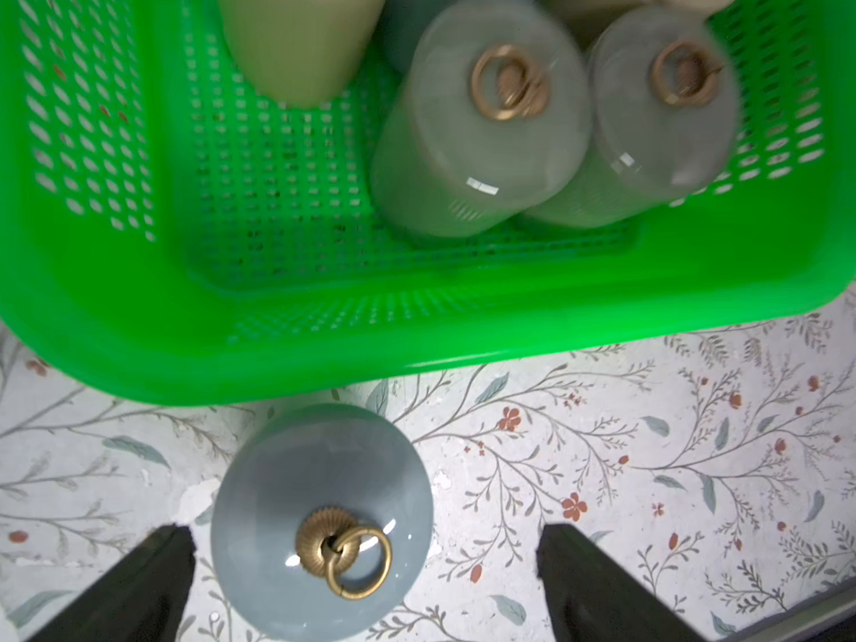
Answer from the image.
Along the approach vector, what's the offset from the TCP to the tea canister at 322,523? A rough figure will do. 2 centimetres ahead.
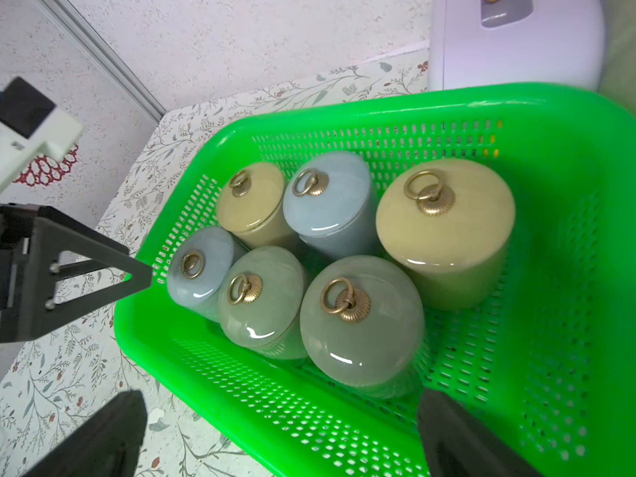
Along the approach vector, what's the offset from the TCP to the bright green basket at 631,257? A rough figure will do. 6 centimetres ahead.
